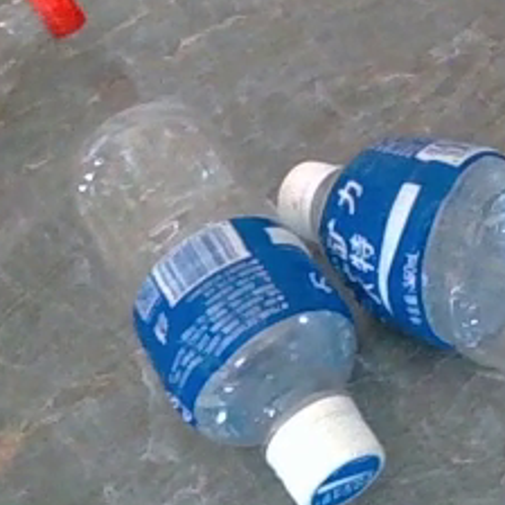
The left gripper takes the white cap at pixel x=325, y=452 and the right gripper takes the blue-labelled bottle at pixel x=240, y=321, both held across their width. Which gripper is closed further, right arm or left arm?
left arm
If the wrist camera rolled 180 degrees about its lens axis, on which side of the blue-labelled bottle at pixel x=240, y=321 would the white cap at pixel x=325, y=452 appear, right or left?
left
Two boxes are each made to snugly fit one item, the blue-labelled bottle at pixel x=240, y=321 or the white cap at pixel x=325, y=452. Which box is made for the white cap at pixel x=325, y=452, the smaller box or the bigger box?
the smaller box
